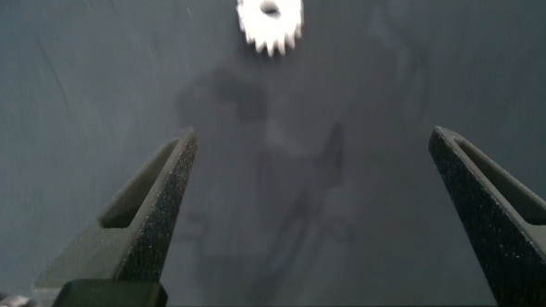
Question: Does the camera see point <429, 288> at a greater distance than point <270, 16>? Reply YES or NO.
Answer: YES

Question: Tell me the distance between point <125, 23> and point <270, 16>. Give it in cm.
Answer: 9.5cm

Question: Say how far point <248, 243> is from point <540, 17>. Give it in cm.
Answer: 30.8cm

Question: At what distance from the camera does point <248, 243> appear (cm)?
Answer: 24.5cm

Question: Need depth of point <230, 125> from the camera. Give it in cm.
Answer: 22.3cm

